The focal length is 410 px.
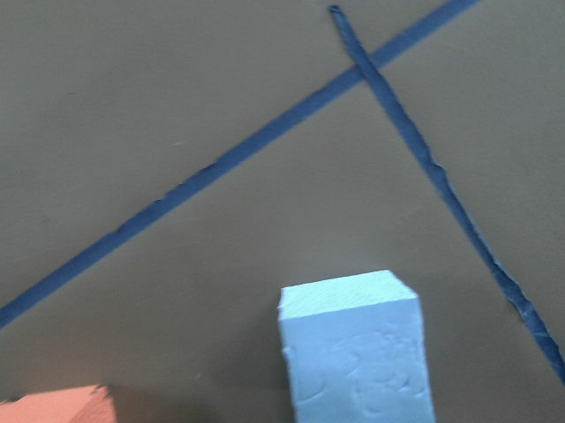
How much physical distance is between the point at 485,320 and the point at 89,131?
0.248 meters

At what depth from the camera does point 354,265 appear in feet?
0.762

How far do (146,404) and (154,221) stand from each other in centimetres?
10.7

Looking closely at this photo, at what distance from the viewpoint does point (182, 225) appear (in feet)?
0.768

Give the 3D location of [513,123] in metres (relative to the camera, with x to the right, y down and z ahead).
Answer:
(0.127, -0.050, 0.226)

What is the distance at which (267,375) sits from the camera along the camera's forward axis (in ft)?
0.778

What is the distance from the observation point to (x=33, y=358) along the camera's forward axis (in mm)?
240

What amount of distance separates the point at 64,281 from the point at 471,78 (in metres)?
0.257

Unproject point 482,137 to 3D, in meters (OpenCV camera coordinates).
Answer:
(0.110, -0.043, 0.227)

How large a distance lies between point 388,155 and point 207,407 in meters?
0.179

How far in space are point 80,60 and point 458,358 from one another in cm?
27.2

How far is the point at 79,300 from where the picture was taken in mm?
238

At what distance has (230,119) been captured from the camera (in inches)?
9.06

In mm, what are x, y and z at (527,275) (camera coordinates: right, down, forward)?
(137, 35, 230)

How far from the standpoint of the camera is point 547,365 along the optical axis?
23.2 cm

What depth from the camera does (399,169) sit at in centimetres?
22.9

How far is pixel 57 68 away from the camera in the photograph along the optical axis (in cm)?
23.2

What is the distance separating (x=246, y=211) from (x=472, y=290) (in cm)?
13.5
